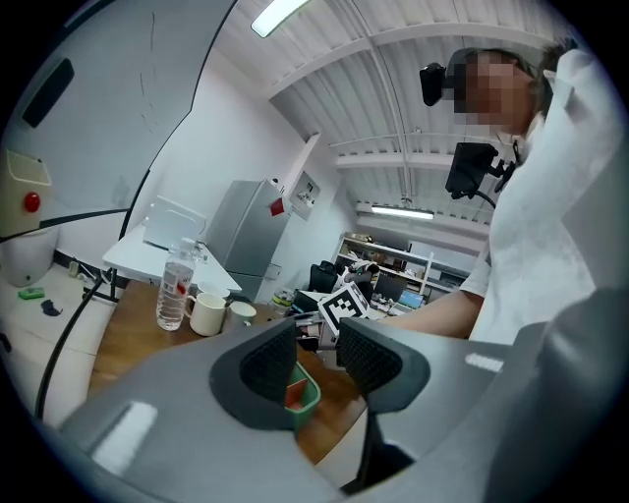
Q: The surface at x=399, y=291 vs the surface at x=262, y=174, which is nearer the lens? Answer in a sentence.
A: Checking the surface at x=399, y=291 against the surface at x=262, y=174, the one with less depth is the surface at x=262, y=174.
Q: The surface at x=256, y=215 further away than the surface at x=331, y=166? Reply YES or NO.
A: NO
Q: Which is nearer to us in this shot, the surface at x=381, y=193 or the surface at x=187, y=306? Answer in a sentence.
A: Weighing the surface at x=381, y=193 against the surface at x=187, y=306 for camera distance, the nearer is the surface at x=187, y=306.
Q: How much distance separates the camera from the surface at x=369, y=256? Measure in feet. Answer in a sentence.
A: From the viewpoint of this photo, the surface at x=369, y=256 is 11.6 feet away.
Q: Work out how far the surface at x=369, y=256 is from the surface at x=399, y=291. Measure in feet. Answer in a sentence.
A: The distance of the surface at x=369, y=256 from the surface at x=399, y=291 is about 4.8 feet.
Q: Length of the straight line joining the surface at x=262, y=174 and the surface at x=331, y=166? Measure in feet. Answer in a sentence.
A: The surface at x=262, y=174 and the surface at x=331, y=166 are 4.6 feet apart.
